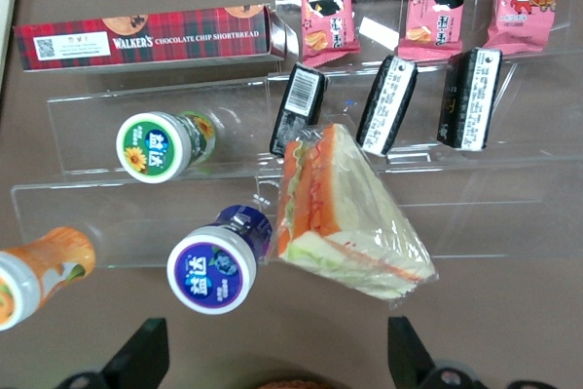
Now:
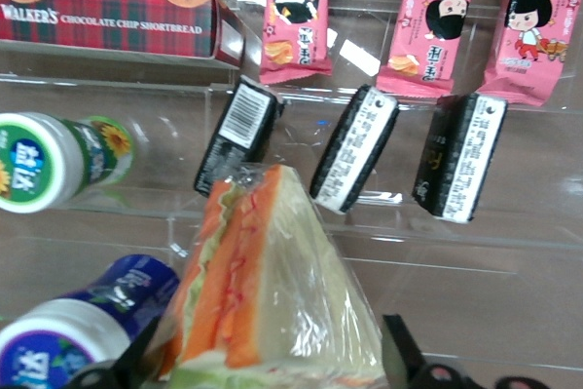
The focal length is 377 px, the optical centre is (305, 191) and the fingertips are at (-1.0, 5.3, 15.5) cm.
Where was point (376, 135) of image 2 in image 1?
[402, 92]
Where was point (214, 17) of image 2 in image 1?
[267, 21]
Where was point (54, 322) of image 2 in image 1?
[207, 237]
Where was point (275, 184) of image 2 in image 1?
[332, 136]
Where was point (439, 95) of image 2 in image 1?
[450, 55]
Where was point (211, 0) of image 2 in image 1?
[263, 9]
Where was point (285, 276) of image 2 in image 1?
[348, 193]
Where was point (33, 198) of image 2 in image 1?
[163, 171]
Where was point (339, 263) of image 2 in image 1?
[385, 192]
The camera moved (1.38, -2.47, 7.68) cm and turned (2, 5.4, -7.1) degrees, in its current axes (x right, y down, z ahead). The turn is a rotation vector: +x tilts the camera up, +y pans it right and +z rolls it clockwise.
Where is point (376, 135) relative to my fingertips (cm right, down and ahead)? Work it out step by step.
Same point in image 1: (402, 92)
Lens distortion: small
Without the rotation = (402, 92) rotated by (-2, -5.4, 7.1) degrees = (375, 118)
Parallax in y = 118 − 135 = -17 px
Pixels from centre = 118 − 191 = -73 px
Depth = (focal length × move down − pixels from centre × move ahead) ÷ parallax = (377 × (-2.47) − (-73) × 7.68) ÷ (-17) = (-931.19 − (-560.64)) ÷ (-17) = -370.55 ÷ (-17) = 21.8 cm
Right of the camera = (x − centre x) × depth ÷ focal length = (376 − 305) × 21.8 ÷ 377 = 4.1 cm
Down from the camera = (y − centre y) × depth ÷ focal length = (135 − 191) × 21.8 ÷ 377 = -3.2 cm
From the fingertips = (right, down, depth) − fingertips = (4.1, -3.2, 21.8) − (-1.0, 5.3, 15.5) = (5.1, -8.5, 6.3) cm
Is that point where the fingertips would close? no
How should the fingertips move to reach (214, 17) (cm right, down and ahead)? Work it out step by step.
Same point in image 1: (267, 21)
Lens distortion: small
Without the rotation = (267, 21) rotated by (-2, -5.4, 7.1) degrees = (252, 29)
Parallax in x = 252 − 214 = 38 px
Pixels from centre = 252 − 305 = -53 px
Depth = (focal length × move right − pixels from centre × move ahead) ÷ parallax = (377 × 1.38 − (-53) × 7.68) ÷ 38 = (520.26 − (-407.04)) ÷ 38 = 927.3 ÷ 38 = 24.4 cm
Right of the camera = (x − centre x) × depth ÷ focal length = (214 − 305) × 24.4 ÷ 377 = -5.9 cm
Down from the camera = (y − centre y) × depth ÷ focal length = (17 − 191) × 24.4 ÷ 377 = -11.3 cm
From the fingertips = (right, down, depth) − fingertips = (-5.9, -11.3, 24.4) − (-1.0, 5.3, 15.5) = (-4.9, -16.6, 8.9) cm
Is that point where the fingertips would close? no
